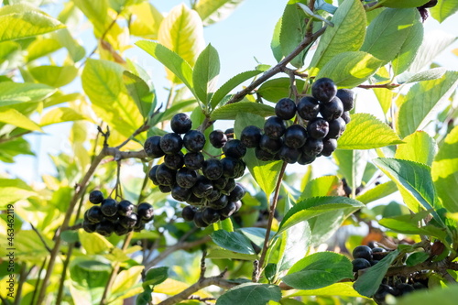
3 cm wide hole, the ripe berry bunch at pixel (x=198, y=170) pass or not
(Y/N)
N
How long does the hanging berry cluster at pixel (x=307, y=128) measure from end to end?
Roughly 5.1 cm
